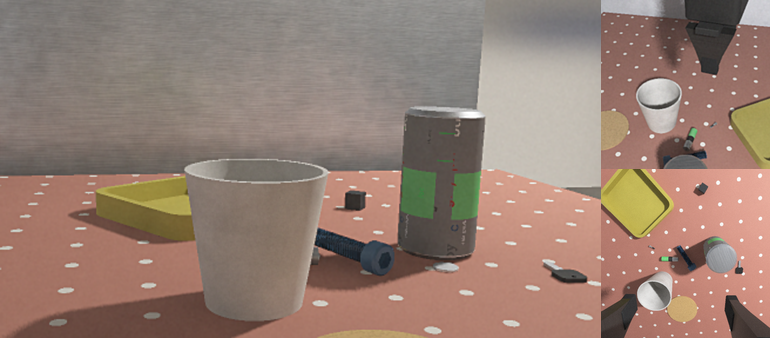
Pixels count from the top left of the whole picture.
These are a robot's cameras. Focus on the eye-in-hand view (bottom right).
By my estimate, the coaster at (x=682, y=309) is 45.1 centimetres from the camera.
A string stretched from the key at (x=739, y=269) to the cube at (x=703, y=188) would measure 25.6 centimetres.
The distance separating the bolt at (x=686, y=258) and the battery at (x=670, y=258) is roughly 5.1 centimetres.
The distance from the camera to the battery at (x=670, y=258) is 39.5 centimetres.
